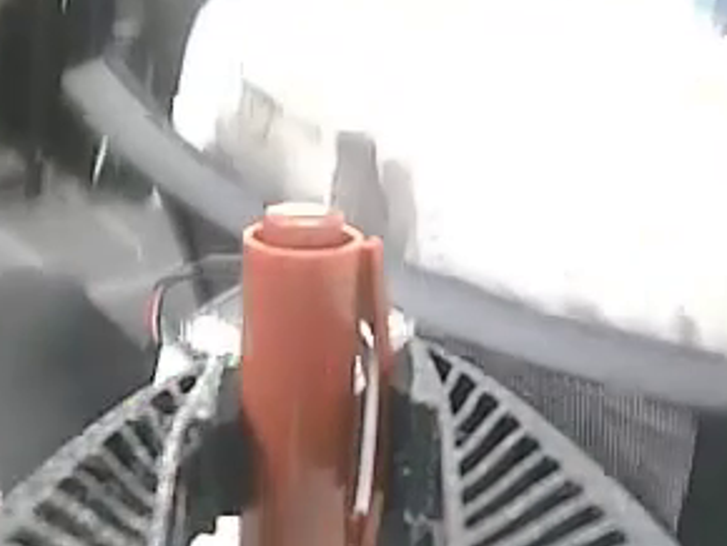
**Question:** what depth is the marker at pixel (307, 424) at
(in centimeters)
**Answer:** 13.1 cm

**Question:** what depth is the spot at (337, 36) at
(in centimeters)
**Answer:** 58.9 cm

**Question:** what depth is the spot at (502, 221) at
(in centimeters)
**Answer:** 55.0 cm

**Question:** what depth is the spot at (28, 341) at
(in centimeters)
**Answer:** 73.0 cm

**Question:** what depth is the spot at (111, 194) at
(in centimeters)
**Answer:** 211.5 cm

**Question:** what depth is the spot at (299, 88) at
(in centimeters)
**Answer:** 59.6 cm

